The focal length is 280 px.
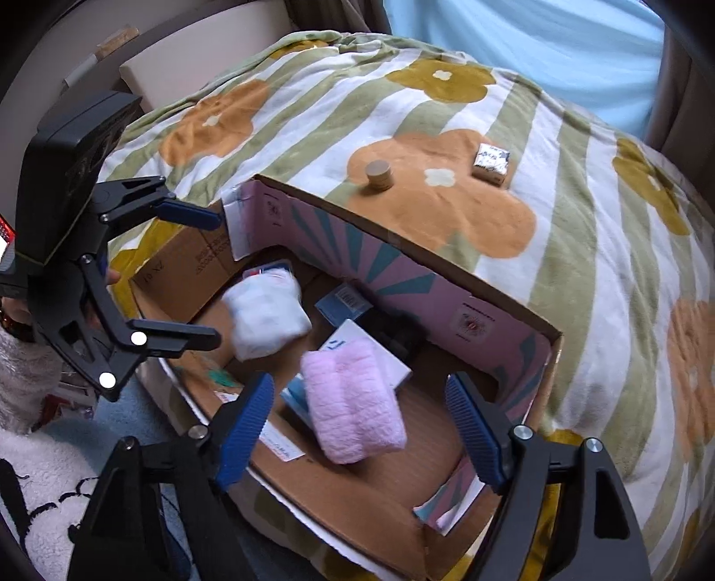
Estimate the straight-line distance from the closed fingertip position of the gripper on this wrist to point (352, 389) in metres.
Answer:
0.034

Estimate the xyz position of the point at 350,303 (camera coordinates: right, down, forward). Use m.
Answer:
(-0.006, 0.001, 0.235)

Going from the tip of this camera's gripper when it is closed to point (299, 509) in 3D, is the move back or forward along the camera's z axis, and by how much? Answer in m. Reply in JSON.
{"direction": "back", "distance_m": 0.035}

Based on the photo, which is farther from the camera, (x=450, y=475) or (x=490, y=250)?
(x=490, y=250)

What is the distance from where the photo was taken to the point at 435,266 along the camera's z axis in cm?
17.6

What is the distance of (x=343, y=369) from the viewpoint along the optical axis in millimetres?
168

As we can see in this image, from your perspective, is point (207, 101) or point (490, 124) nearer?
point (490, 124)

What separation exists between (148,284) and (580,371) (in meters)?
0.402

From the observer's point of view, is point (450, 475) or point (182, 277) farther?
point (182, 277)

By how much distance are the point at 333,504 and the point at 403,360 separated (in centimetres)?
12.5

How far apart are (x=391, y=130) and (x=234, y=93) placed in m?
0.394

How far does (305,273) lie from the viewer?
28.1 cm

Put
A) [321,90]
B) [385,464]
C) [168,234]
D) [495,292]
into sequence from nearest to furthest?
1. [495,292]
2. [385,464]
3. [168,234]
4. [321,90]

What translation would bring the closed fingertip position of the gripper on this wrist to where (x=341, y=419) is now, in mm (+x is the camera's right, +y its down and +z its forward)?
(-11, 34, 23)

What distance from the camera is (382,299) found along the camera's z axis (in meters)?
0.238

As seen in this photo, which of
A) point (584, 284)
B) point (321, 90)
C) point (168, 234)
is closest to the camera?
point (584, 284)

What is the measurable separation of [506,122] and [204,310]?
571mm

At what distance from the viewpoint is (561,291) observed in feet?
0.716

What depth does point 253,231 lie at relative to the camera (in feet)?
0.899

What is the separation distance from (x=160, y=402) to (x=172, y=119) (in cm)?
61.5

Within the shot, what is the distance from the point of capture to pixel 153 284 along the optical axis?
0.665 feet

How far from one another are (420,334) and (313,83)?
562 mm

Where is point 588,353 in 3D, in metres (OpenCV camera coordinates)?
(0.213, 0.048, 0.181)

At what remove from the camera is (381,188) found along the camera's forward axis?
0.319 m

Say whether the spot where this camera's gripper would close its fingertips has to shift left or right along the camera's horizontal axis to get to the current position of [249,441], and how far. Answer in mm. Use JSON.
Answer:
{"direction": "left", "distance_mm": 41}

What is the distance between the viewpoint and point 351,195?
323 mm

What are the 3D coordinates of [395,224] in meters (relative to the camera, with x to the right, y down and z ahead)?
(0.043, -0.087, 0.296)
